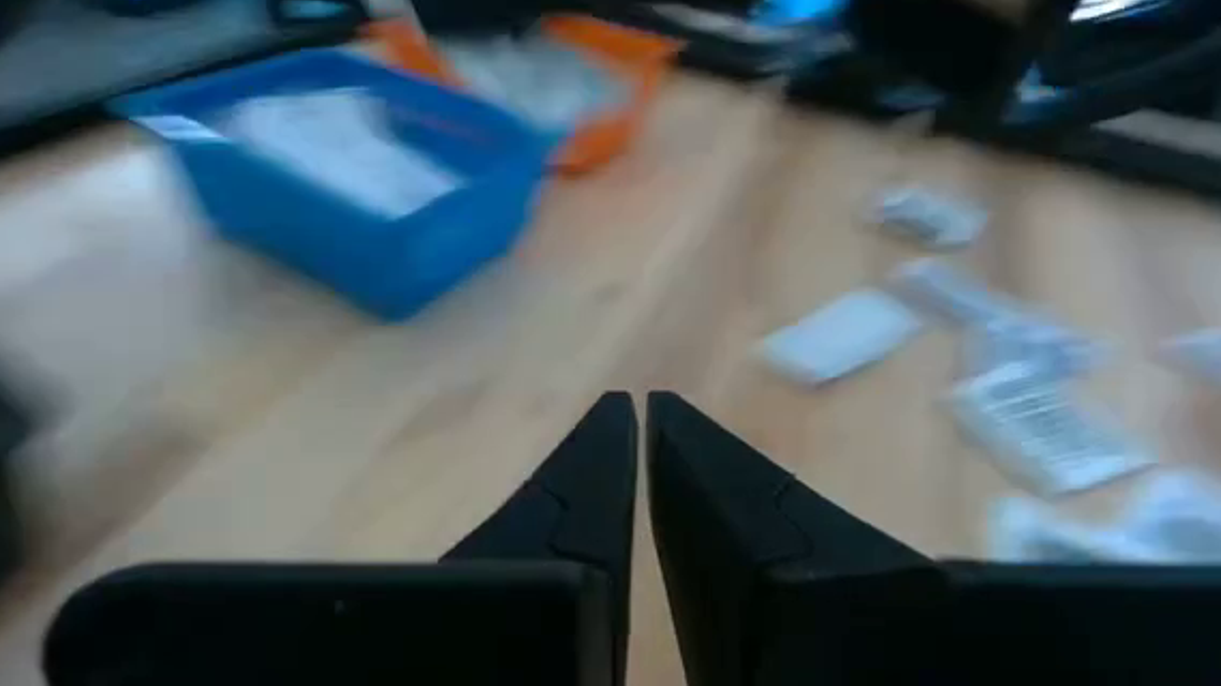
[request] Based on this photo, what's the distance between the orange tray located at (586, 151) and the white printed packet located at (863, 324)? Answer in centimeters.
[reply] 17.9 cm
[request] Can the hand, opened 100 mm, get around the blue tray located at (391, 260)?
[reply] No
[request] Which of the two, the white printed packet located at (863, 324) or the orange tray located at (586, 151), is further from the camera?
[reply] The orange tray
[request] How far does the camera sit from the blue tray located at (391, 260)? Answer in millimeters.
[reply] 260 mm
